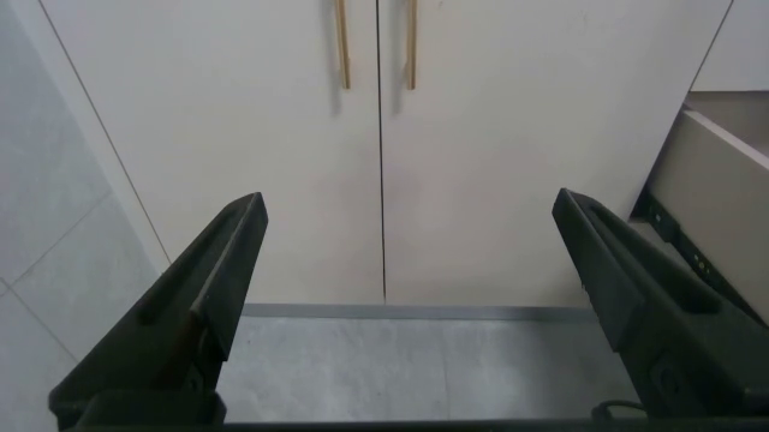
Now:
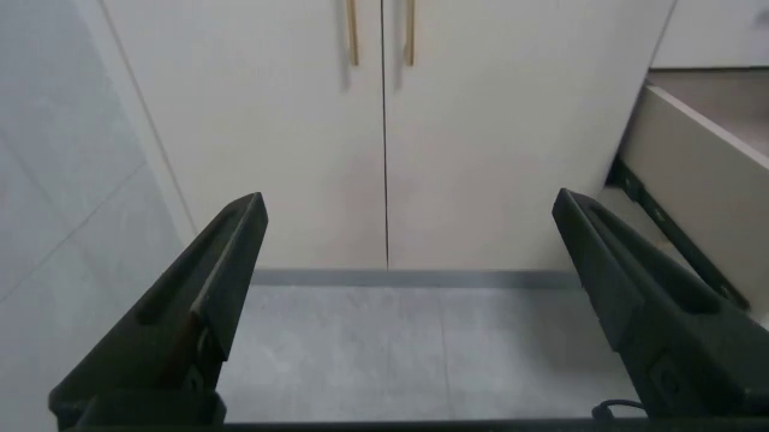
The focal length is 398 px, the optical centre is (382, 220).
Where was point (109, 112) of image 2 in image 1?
[64, 138]
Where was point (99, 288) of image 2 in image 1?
[50, 342]
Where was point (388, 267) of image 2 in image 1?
[385, 302]
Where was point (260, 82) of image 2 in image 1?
[237, 104]
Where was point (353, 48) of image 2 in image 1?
[344, 68]
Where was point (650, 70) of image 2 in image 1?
[690, 92]
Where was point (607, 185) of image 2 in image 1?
[633, 217]
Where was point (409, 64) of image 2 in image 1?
[410, 85]
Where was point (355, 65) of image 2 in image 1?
[346, 87]
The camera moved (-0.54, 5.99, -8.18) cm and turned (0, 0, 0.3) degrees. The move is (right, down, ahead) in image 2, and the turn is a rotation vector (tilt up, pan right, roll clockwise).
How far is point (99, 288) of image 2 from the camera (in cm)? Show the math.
Same point in image 1: (50, 342)
Lens distortion: small
Without the rotation = (50, 342) rotated by (0, 0, -0.3) degrees = (51, 344)
Parallax in y = 344 - 288 = 56 px
Pixels from centre = 344 - 220 = 124 px
Depth = (focal length * move down - pixels from centre * move ahead) / parallax = (398 * 5.99 - 124 * (-8.18)) / 56 = (2384.02 - (-1014.32)) / 56 = 3398.34 / 56 = 60.7 cm
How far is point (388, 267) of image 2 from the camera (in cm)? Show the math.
Same point in image 1: (385, 302)
Lens distortion: small
Without the rotation = (385, 302) rotated by (0, 0, -0.3) degrees = (385, 302)
Parallax in y = 302 - 267 = 35 px
Pixels from centre = 302 - 220 = 82 px
Depth = (focal length * move down - pixels from centre * move ahead) / parallax = (398 * 5.99 - 82 * (-8.18)) / 35 = (2384.02 - (-670.76)) / 35 = 3054.78 / 35 = 87.3 cm
